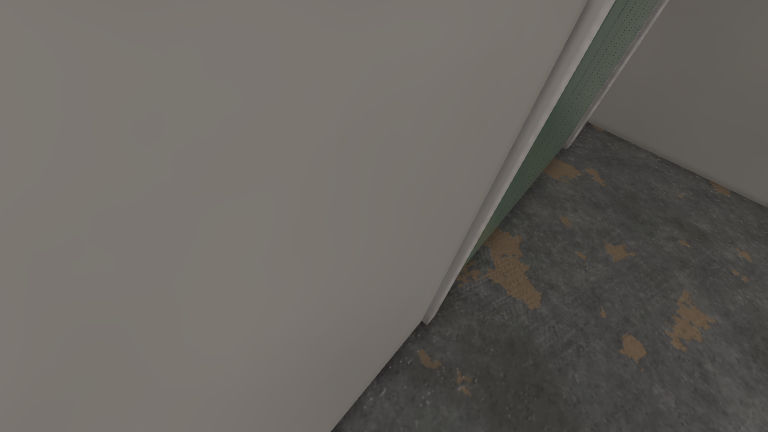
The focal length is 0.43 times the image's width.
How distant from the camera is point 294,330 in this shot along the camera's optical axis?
0.562ft

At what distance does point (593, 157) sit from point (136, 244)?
4.417 ft

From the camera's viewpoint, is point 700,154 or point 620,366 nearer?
point 620,366

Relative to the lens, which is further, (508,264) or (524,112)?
(508,264)

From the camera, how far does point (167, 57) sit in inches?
2.22

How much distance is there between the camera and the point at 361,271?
0.663ft

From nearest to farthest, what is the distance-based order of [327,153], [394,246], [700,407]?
[327,153], [394,246], [700,407]

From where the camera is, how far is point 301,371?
0.731 feet

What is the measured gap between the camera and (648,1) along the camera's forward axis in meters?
0.64

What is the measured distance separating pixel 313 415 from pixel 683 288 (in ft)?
3.11

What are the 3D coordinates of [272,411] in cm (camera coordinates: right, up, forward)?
(-7.3, -12.7, 22.3)

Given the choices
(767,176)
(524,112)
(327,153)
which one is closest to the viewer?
(327,153)

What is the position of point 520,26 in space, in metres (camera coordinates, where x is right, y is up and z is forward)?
(0.071, 0.098, 0.177)

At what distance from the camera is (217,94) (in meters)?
0.07

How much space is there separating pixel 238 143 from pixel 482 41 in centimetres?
12.2

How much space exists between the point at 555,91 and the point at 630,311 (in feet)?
2.31

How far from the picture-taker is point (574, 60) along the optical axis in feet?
0.94

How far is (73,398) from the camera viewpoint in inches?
3.25

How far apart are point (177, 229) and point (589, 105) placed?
47.22 inches

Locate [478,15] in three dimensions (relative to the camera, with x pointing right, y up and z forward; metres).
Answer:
(0.037, 0.078, 0.134)

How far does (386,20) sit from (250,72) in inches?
1.72

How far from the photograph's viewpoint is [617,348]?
71.3cm

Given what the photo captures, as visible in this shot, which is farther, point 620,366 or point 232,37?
point 620,366
